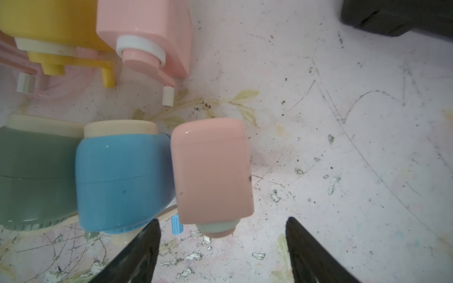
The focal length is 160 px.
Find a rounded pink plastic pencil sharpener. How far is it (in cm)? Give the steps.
Position in the image: (210, 169)
Endpoints: (206, 119), (219, 234)
Size in pixels = √((219 - 206)² + (234 - 119)²) = 116 px
Physical size ≈ 7.2 cm
Distance from the camera = focal length · physical size / size in pixels = 160 · 7.2 / 116 = 9.9 cm
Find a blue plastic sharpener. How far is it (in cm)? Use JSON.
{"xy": [122, 176], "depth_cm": 9.9}
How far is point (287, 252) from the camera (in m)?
0.177
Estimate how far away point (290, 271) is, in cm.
17.6
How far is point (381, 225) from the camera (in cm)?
17.7
